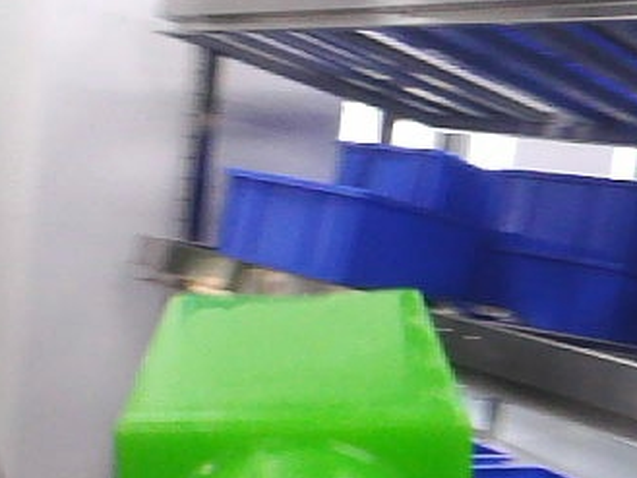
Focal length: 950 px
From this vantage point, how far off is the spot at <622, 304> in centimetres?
195 centimeters
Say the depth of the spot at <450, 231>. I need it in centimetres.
200 centimeters
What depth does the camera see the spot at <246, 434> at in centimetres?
9 centimeters
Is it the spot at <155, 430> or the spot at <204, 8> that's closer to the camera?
the spot at <155, 430>
